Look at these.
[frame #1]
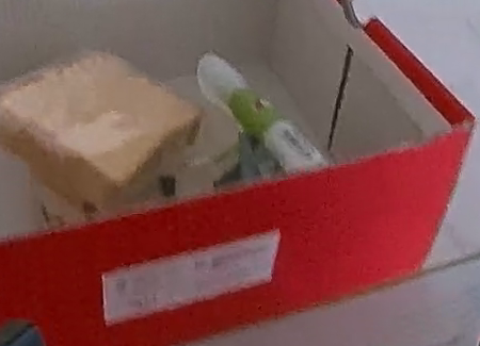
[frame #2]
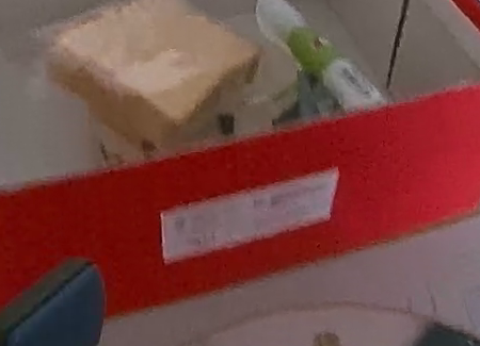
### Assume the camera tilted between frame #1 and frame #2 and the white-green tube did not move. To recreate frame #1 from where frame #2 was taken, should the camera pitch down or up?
Up.

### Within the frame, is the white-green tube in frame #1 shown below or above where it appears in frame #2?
Below.

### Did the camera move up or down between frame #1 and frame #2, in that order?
Down.

